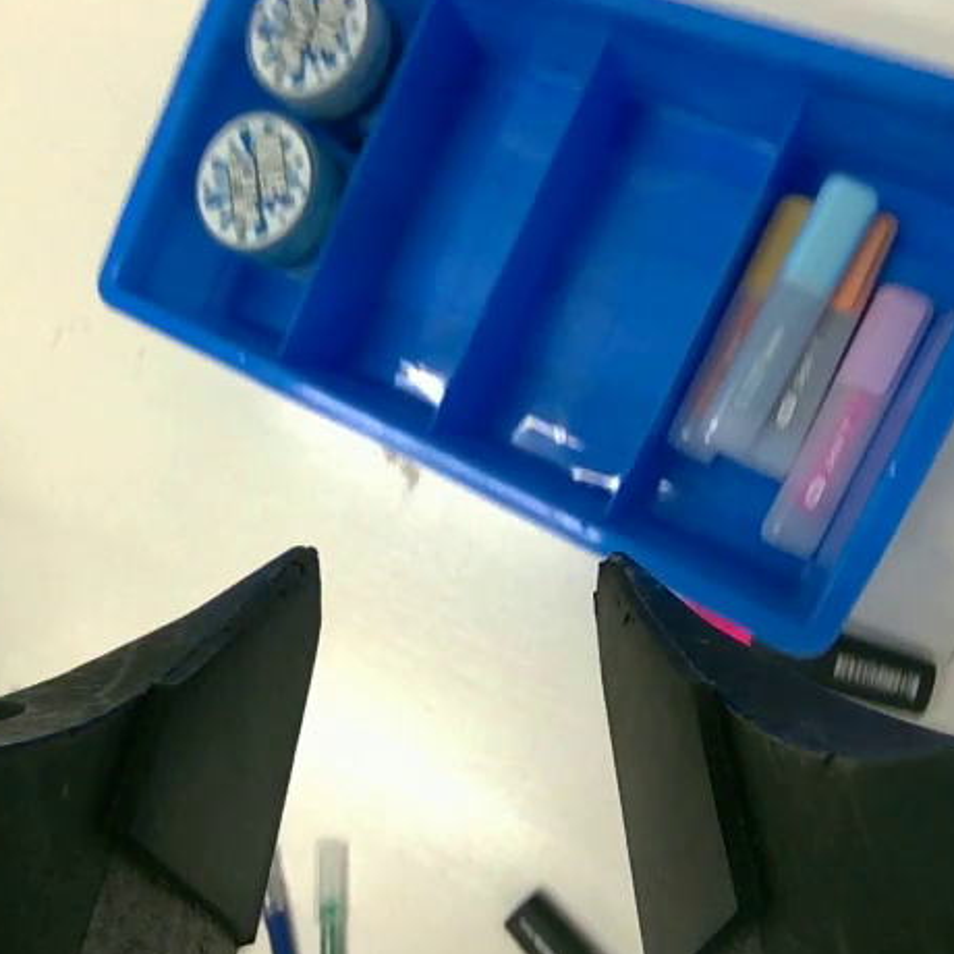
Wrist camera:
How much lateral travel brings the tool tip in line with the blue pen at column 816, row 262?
0.135 m right.
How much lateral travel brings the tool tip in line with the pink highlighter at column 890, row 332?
0.168 m right.
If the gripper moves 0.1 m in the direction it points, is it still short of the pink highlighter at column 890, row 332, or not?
Yes.
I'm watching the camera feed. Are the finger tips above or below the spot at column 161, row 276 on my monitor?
Below.
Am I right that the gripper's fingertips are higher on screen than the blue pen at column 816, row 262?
No.
